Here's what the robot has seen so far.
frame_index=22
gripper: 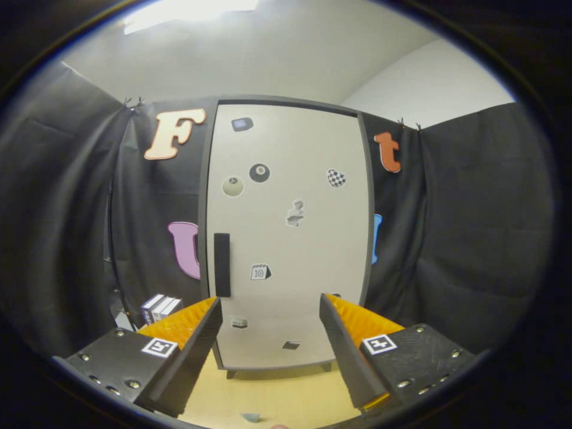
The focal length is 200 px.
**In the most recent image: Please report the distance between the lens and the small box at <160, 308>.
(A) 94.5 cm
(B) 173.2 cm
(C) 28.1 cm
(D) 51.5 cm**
D

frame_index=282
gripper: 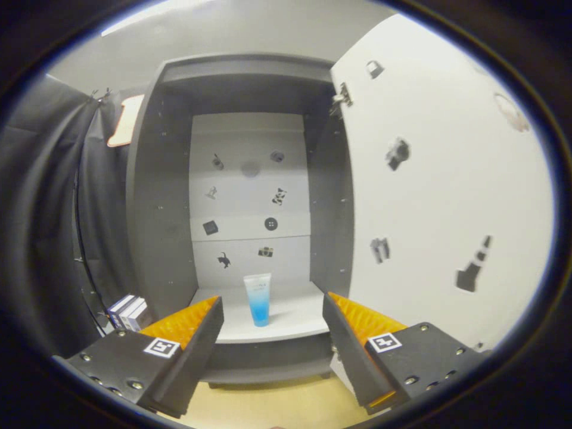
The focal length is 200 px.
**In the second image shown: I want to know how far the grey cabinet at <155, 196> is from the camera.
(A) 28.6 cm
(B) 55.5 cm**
A

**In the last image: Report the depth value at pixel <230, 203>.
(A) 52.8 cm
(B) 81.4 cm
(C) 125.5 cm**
A

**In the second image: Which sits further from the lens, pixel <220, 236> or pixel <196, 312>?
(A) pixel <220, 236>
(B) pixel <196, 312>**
A

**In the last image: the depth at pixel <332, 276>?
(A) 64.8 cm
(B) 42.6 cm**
B

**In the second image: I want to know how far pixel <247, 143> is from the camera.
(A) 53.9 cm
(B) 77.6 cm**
A

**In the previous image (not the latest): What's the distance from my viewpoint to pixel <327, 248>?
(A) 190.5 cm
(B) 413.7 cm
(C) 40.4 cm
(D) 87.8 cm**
C

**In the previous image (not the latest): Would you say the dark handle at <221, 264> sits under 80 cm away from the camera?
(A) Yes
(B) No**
A

